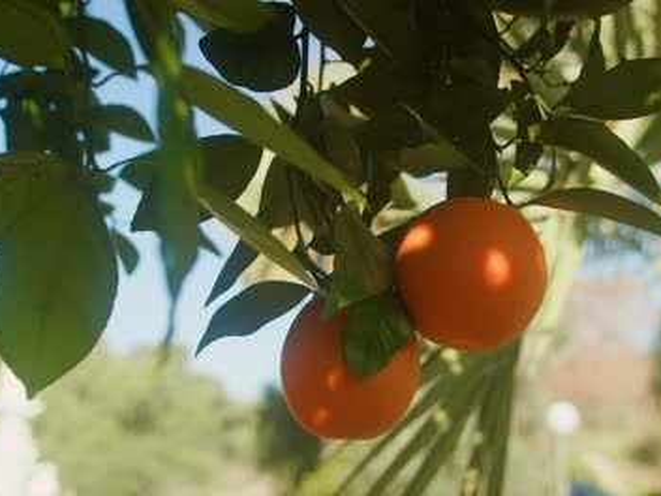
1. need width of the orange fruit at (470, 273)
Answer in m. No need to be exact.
Around 0.07m, I'd say.
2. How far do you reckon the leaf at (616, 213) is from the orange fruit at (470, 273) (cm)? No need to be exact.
Around 7cm.
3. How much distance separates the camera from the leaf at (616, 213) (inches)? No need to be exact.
Maybe 21in.
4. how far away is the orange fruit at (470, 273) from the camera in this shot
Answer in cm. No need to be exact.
Its depth is about 55cm.
